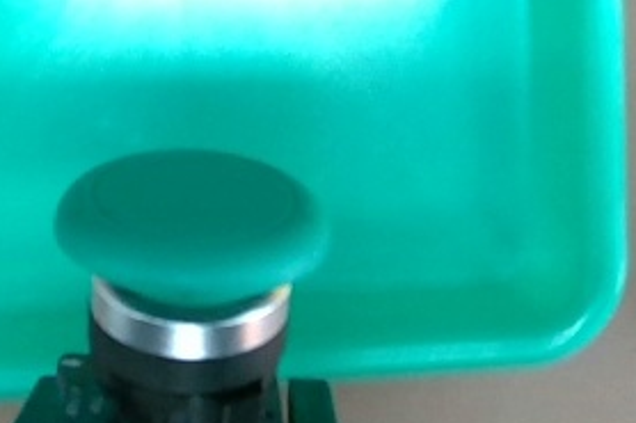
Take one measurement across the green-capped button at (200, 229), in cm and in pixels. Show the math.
Actual size: about 4.0 cm
Edge pixels: (56, 229), (326, 229)
Size in the image = 326 - 56 = 270 px
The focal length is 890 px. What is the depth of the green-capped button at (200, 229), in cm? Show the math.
Distance from the camera = focal length * actual size / size in the image = 890 * 4.0 / 270 = 13.2 cm
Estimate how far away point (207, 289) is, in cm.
12.0
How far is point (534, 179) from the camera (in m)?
0.279
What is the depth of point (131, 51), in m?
0.276
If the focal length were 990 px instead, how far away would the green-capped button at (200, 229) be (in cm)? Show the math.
Distance from the camera = focal length * actual size / size in the image = 990 * 4.0 / 270 = 14.7 cm
